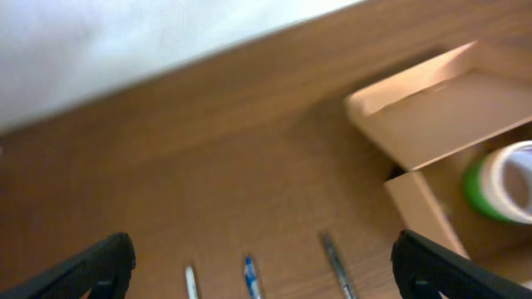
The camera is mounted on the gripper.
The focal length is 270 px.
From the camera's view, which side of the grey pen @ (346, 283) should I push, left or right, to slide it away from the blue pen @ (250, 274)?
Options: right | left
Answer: left
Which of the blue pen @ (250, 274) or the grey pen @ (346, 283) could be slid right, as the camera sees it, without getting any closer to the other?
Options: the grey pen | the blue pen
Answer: the grey pen
